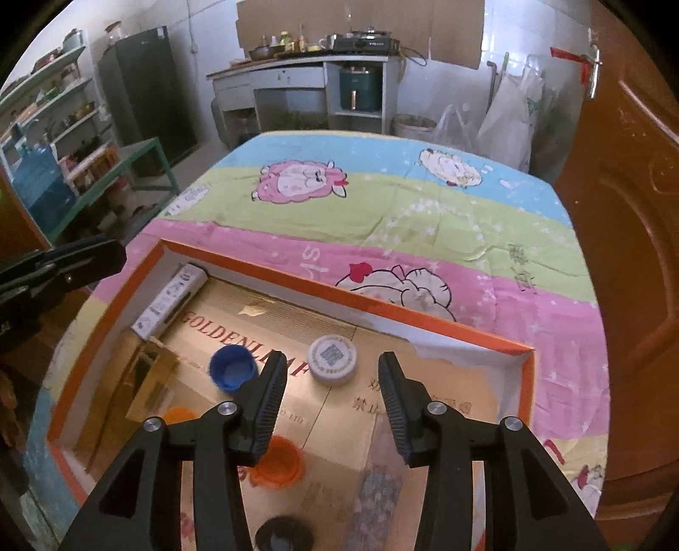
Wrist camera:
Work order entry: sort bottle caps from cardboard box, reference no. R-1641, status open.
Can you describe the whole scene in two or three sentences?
A black gripper reaches over an orange-edged box holding round caps and other small items, set on a striped pastel tablecloth with cartoon sheep. Behind the table is a kitchen-like area with a counter holding a stove and bottles, a dark cabinet or fridge, and shelves on the left. A brown wooden door stands on the right.

how wide the white QR-code cap at (332, 358) is, in mm? No need to be exact. Format: JSON
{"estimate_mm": 29}

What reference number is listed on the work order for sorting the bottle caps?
R-1641

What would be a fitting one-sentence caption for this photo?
A two-fingered gripper hovers over an open box of colorful caps on a table with a cartoon sheep cloth.

